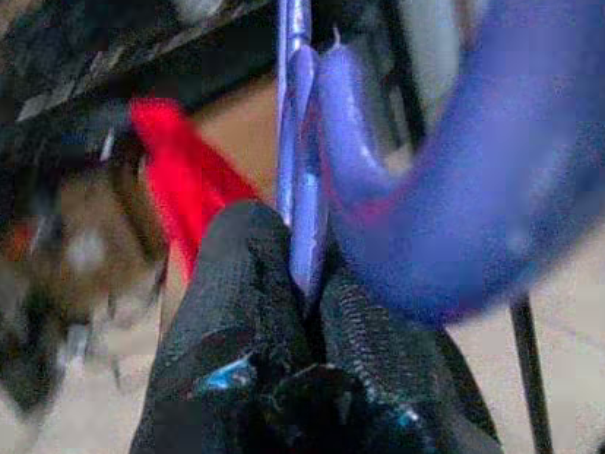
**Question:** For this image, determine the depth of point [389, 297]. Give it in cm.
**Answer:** about 6.9 centimeters

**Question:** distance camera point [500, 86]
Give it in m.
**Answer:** about 0.063 meters

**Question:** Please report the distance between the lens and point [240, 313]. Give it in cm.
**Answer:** about 6.7 centimeters

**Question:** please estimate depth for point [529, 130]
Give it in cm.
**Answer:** about 6.2 centimeters

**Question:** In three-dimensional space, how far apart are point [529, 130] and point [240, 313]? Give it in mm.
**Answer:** about 37 millimeters

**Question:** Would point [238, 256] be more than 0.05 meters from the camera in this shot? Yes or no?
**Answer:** yes

